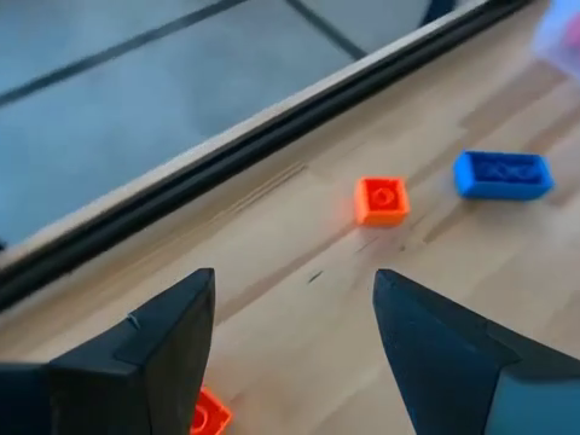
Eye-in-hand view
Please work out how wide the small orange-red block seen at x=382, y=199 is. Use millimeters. 40 millimeters
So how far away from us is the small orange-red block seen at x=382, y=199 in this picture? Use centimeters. 29.5 centimeters
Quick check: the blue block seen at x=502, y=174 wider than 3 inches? nope
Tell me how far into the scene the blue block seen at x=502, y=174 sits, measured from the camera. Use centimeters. 30.6 centimeters
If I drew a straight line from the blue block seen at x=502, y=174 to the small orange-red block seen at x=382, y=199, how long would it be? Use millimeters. 101 millimeters
